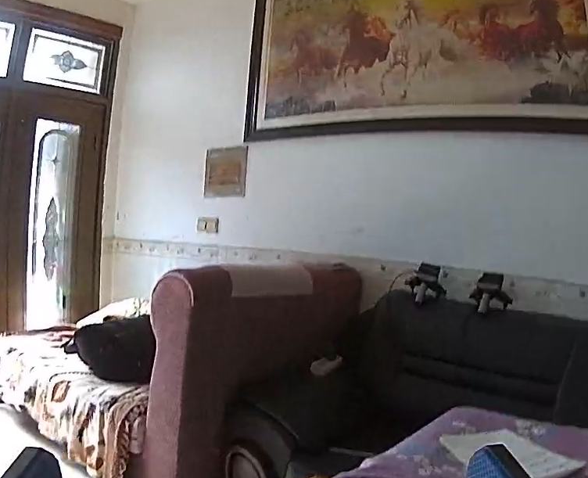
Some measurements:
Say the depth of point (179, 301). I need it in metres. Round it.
I'd estimate 1.41 metres.
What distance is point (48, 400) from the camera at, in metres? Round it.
Roughly 1.87 metres.
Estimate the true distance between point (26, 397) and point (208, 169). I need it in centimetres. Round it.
About 163 centimetres.
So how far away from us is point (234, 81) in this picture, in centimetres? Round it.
It's 272 centimetres away.
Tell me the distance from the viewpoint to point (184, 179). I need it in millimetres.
2928 millimetres.
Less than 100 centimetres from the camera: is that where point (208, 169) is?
No
